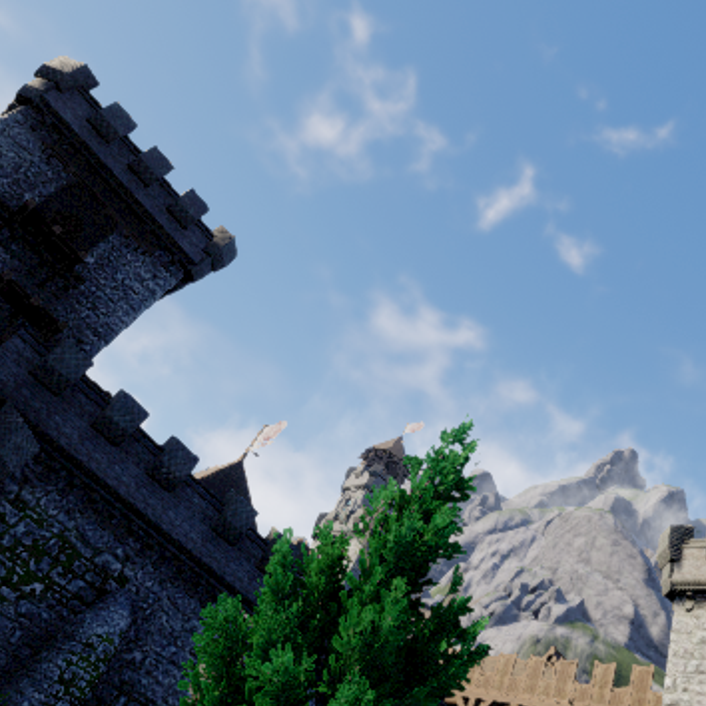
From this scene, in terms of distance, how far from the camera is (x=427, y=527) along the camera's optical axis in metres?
6.94

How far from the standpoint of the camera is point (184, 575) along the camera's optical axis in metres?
29.7

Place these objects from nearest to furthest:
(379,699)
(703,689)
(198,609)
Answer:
1. (379,699)
2. (703,689)
3. (198,609)

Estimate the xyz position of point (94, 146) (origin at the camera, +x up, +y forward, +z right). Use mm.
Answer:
(9750, 32699, -11684)

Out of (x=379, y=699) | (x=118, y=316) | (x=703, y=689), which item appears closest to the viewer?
(x=379, y=699)

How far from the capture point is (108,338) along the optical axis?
31790 mm

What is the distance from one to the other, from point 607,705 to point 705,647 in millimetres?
6677

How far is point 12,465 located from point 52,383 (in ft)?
14.7

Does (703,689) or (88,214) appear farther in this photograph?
(88,214)

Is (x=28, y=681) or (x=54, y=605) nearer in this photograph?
(x=28, y=681)

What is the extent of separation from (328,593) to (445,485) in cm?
166

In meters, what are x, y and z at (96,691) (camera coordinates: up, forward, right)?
(-12.88, 26.69, -9.35)

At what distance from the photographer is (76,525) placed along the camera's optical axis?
90.2ft

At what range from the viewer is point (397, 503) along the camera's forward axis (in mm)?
7252

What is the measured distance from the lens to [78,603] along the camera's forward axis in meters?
26.9

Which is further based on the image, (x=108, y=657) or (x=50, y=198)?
(x=50, y=198)

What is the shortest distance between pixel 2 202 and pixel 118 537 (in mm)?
14710

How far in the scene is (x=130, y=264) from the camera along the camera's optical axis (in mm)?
33146

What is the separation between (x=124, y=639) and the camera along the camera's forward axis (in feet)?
90.9

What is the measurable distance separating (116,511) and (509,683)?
2197 cm

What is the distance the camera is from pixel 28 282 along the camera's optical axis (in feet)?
98.6

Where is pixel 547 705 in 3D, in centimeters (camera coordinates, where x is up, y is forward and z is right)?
(-1788, 3131, 1004)

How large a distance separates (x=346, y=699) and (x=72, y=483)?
2540cm
